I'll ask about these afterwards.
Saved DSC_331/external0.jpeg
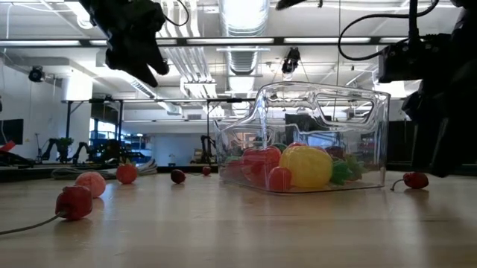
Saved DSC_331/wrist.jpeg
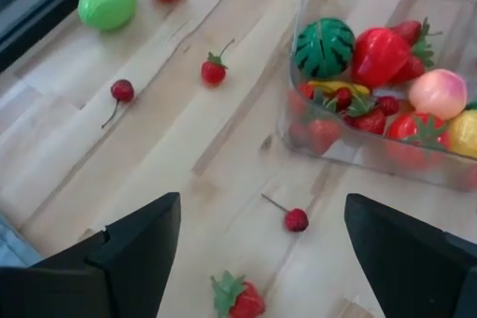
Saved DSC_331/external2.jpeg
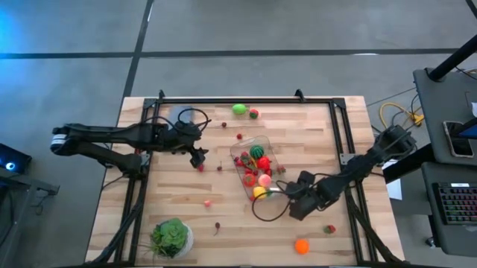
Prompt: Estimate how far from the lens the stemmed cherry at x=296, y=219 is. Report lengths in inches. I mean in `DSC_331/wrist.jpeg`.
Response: Its depth is about 10.8 in.

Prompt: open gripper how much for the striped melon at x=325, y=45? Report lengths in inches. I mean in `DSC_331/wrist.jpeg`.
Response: That'd be about 2.2 in.

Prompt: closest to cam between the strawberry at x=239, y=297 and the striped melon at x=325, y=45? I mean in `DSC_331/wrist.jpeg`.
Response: The closer one is the strawberry.

